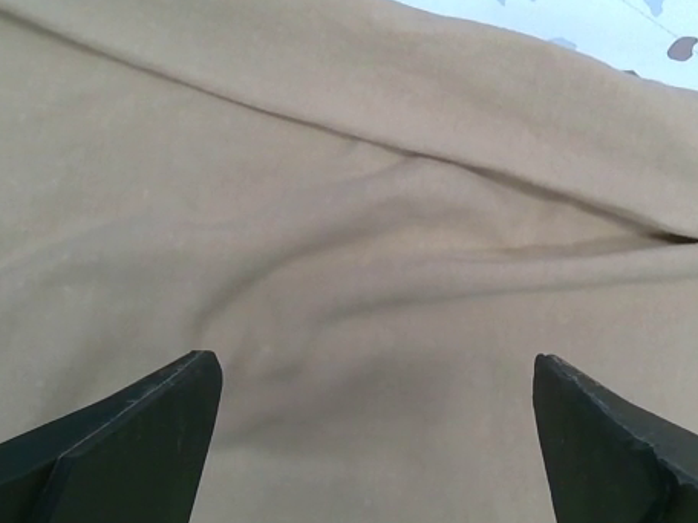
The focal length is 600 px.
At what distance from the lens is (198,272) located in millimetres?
205

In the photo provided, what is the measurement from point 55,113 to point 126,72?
0.027 meters

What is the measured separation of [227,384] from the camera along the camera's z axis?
0.204 m

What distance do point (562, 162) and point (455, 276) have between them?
0.191 feet

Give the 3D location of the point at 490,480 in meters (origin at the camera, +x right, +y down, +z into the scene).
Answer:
(0.050, 0.078, 0.207)

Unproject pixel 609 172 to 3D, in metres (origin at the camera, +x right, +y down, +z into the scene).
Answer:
(0.096, -0.033, 0.212)

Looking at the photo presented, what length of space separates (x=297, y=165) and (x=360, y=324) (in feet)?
0.195

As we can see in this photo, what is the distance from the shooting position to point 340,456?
0.206 m

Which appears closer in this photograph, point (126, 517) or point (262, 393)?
point (126, 517)

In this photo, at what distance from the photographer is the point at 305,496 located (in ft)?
0.670

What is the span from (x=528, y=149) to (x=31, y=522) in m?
0.187

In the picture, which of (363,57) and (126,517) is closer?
(126,517)

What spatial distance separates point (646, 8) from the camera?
0.221 m

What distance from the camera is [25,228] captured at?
0.205 meters

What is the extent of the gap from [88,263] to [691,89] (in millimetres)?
227

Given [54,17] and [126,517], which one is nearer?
[126,517]

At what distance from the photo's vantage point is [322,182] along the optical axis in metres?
0.211

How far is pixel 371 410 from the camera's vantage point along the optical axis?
207mm

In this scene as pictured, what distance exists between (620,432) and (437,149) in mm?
141

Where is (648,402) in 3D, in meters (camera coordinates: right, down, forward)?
(0.111, 0.053, 0.211)

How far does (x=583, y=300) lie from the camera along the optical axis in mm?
212
